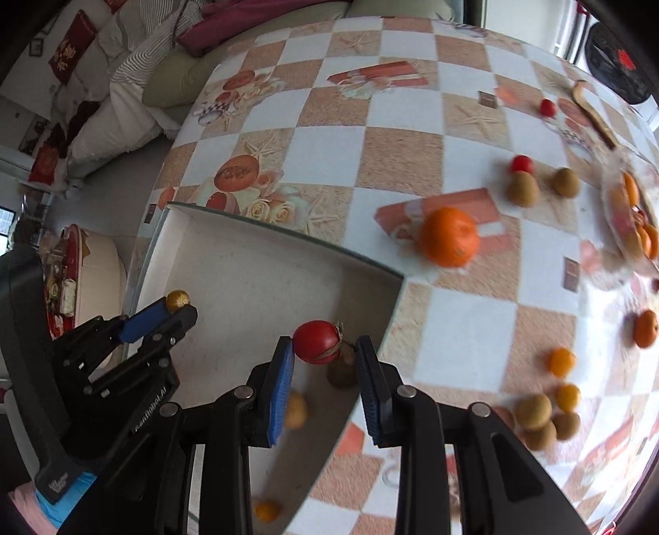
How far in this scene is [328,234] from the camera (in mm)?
183

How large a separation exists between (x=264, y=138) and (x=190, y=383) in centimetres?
24.4

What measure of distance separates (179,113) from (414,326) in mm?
1003

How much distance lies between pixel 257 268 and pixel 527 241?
0.209 m

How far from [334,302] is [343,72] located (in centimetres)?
24.4

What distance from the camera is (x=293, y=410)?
147 millimetres

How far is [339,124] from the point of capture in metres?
0.195

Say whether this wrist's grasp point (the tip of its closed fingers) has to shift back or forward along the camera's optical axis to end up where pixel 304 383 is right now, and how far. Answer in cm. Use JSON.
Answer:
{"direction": "forward", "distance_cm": 3.9}

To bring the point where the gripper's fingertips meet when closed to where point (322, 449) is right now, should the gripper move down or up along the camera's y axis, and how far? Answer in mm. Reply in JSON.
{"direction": "down", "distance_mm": 88}

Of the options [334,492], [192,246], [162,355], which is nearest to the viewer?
[162,355]

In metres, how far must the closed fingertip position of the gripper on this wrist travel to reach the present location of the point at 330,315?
0.045

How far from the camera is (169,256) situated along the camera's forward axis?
0.215 meters

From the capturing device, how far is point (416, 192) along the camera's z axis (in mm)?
170

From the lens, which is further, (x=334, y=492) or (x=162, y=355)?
(x=334, y=492)

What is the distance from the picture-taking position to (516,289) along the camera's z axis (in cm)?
14.0

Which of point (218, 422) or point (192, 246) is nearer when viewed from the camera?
point (218, 422)

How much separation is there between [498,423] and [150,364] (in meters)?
0.169

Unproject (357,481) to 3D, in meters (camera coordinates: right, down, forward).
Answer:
(0.026, 0.155, 0.149)

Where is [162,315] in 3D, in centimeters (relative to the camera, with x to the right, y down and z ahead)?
(-13.3, 2.8, 17.9)

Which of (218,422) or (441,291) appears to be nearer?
(218,422)

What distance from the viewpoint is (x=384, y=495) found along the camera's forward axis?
5.56 inches

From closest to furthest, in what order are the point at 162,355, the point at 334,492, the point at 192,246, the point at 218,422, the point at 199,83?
the point at 218,422, the point at 162,355, the point at 334,492, the point at 192,246, the point at 199,83

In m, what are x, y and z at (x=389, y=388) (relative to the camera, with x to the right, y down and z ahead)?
(0.022, 0.037, 0.079)

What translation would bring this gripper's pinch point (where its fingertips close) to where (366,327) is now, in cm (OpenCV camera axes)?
(2.7, -0.6, 3.5)

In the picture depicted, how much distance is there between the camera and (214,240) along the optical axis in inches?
8.23

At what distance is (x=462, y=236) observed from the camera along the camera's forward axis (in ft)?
0.422

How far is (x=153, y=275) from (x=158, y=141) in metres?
1.572
